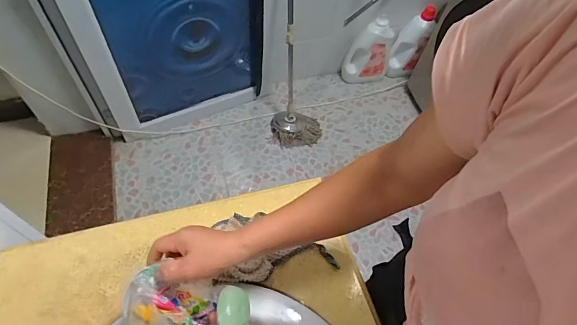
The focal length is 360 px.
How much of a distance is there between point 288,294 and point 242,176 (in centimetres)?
99.4

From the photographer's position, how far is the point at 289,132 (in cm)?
162.4

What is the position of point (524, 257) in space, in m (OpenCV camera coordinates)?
(0.134, 0.054, 0.210)

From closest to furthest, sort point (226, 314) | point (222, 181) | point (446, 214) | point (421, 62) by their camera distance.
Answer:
point (446, 214) < point (226, 314) < point (222, 181) < point (421, 62)

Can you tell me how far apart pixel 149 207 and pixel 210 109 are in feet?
1.733

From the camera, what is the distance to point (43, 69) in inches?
45.81

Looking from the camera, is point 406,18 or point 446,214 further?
point 406,18

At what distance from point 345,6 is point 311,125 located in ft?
1.760

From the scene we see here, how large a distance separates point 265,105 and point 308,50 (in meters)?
0.328

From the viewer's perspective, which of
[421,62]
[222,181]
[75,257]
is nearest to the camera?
[75,257]

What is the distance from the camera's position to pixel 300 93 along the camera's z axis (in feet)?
5.821

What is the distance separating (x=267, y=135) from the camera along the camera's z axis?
165.7 centimetres

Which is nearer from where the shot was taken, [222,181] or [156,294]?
[156,294]

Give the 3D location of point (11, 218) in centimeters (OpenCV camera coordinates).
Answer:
(-47.1, 9.6, 59.6)

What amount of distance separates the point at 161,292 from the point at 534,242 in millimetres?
392

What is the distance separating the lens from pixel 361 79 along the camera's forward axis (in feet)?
6.269

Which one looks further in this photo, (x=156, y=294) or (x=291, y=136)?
(x=291, y=136)

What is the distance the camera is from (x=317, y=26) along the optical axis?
1588 millimetres

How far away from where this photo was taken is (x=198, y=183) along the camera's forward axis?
1.456 metres

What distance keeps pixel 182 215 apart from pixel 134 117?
3.309ft

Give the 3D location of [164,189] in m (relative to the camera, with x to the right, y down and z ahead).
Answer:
(-0.496, 0.107, 1.420)

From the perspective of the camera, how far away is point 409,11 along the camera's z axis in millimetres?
1699

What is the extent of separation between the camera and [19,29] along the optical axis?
3.427 feet
